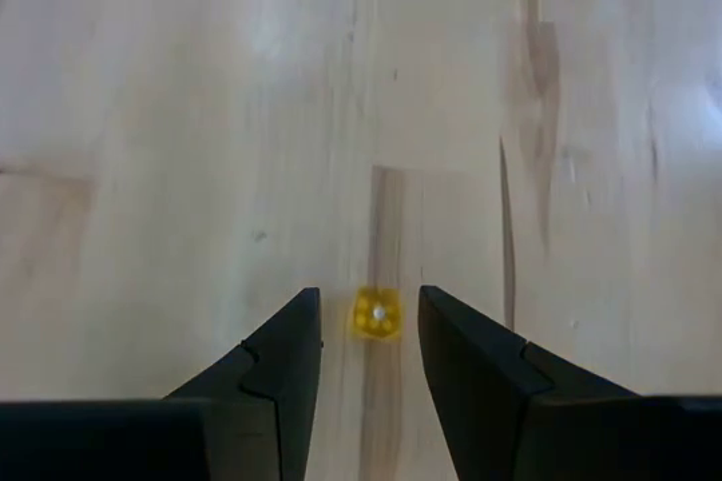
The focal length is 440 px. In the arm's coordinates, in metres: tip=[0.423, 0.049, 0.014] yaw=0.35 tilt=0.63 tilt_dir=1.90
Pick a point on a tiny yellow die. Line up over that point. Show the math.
Tiny yellow die: at (376, 314)
Going straight down, the gripper lands at: (372, 321)
Gap right in the image ≈ 0.001 m
Gap up in the image ≈ 0.002 m
Image right, in the arm's axes = (cos(yaw), sin(yaw)) = (cos(0.35), sin(0.35)) = (0.939, 0.343)
Image up, in the arm's axes = (-sin(yaw), cos(yaw)) = (-0.343, 0.939)
Move = gap right · image right + gap up · image up = 0.001 · (0.939, 0.343) + 0.002 · (-0.343, 0.939) = (0.000, 0.002) m
New position = tip + move = (0.423, 0.049) + (0.000, 0.002) = (0.423, 0.051) m
Distance to move = √(0.000² + 0.002²) = 0.002 m
Lined up already (within 0.02 m)? 0.002 < 0.02, so yes
